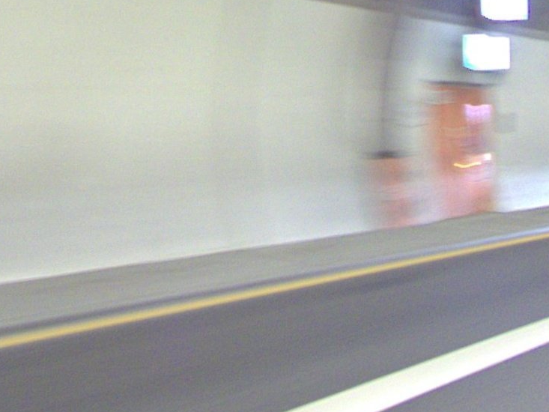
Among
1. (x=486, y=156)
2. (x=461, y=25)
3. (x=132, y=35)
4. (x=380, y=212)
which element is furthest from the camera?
(x=486, y=156)

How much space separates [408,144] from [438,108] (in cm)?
97

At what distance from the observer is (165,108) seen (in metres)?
8.15

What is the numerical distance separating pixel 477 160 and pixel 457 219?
5.10 ft

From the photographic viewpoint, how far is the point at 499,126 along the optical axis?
529 inches

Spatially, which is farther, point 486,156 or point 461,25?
point 486,156

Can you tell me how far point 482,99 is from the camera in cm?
1297

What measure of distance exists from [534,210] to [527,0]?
343cm

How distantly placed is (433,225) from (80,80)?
19.0ft

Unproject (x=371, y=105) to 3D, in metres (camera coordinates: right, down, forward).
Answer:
(1.37, -1.38, 10.71)

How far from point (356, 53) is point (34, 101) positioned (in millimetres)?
4931

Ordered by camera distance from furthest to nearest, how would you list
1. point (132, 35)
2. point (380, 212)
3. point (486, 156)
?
1. point (486, 156)
2. point (380, 212)
3. point (132, 35)

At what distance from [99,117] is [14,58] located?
1105mm

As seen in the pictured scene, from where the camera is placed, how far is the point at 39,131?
277 inches

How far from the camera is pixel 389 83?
1076cm

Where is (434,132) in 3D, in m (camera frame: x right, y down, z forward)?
(2.48, -1.14, 11.95)

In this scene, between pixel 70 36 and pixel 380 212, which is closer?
pixel 70 36

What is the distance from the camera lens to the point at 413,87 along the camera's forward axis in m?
11.4

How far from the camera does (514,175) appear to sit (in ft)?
44.8

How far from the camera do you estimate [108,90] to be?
24.8 ft

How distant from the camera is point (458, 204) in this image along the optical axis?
1255 cm

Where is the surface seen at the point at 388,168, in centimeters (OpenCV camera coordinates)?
(162, -55, 1096)
